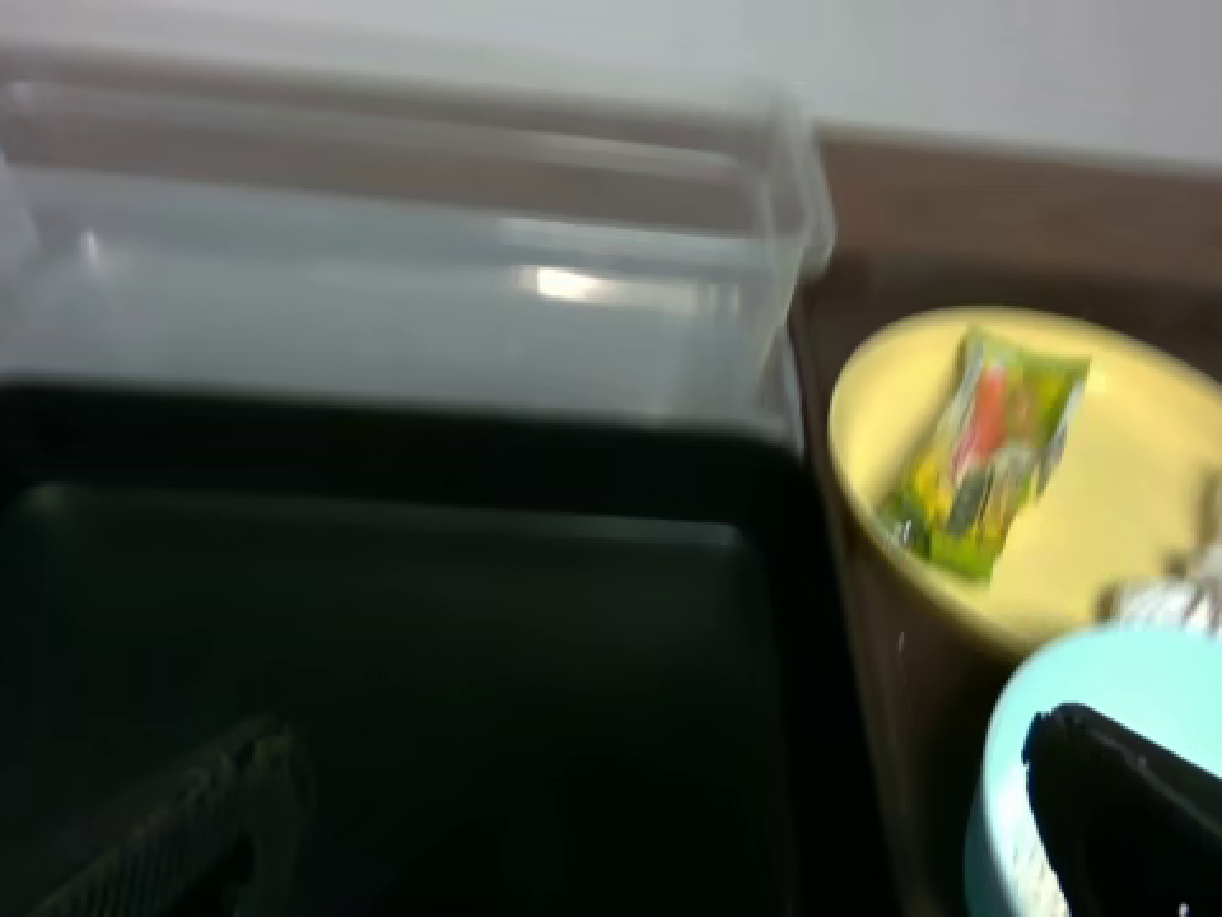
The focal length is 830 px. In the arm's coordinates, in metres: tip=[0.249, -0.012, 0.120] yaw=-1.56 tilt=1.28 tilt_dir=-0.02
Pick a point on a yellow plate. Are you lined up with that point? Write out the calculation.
Yellow plate: at (1111, 531)
Where the gripper would land, going straight down: below the image
Error right in the image ≈ 0.180 m
Error up in the image ≈ 0.159 m
Image right, in the arm's axes = (cos(yaw), sin(yaw)) = (cos(-1.56), sin(-1.56)) = (0.011, -1.000)
Image up, in the arm's axes = (-sin(yaw), cos(yaw)) = (1.000, 0.011)
Move = error right · image right + error up · image up = 0.180 · (0.011, -1.000) + 0.159 · (1.000, 0.011) = (0.161, -0.178) m
Goal = tip + move = (0.249, -0.012) + (0.161, -0.178) = (0.410, -0.190) m
Distance to move = √(0.161² + (-0.178)²) = 0.240 m
Lined up (within 0.02 m)? 0.240 ≥ 0.02, so no
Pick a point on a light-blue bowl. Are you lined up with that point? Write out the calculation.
Light-blue bowl: at (1207, 696)
Where the gripper would land, going straight down: below the image
Error right in the image ≈ 0.163 m
Error up in the image ≈ 0.075 m
Image right, in the arm's axes = (cos(yaw), sin(yaw)) = (cos(-1.56), sin(-1.56)) = (0.011, -1.000)
Image up, in the arm's axes = (-sin(yaw), cos(yaw)) = (1.000, 0.011)
Move = error right · image right + error up · image up = 0.163 · (0.011, -1.000) + 0.075 · (1.000, 0.011) = (0.077, -0.162) m
Goal = tip + move = (0.249, -0.012) + (0.077, -0.162) = (0.326, -0.174) m
Distance to move = √(0.077² + (-0.162)²) = 0.179 m
Lined up (within 0.02 m)? 0.179 ≥ 0.02, so no
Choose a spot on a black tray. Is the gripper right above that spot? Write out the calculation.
Black tray: at (518, 602)
Where the gripper would land, going straight down: below the image
Error right in the image ≈ -0.030 m
Error up in the image ≈ 0.109 m
Image right, in the arm's axes = (cos(yaw), sin(yaw)) = (cos(-1.56), sin(-1.56)) = (0.011, -1.000)
Image up, in the arm's axes = (-sin(yaw), cos(yaw)) = (1.000, 0.011)
Move = error right · image right + error up · image up = -0.030 · (0.011, -1.000) + 0.109 · (1.000, 0.011) = (0.109, 0.031) m
Goal = tip + move = (0.249, -0.012) + (0.109, 0.031) = (0.358, 0.019) m
Distance to move = √(0.109² + 0.031²) = 0.113 m
Lined up (within 0.02 m)? 0.113 ≥ 0.02, so no
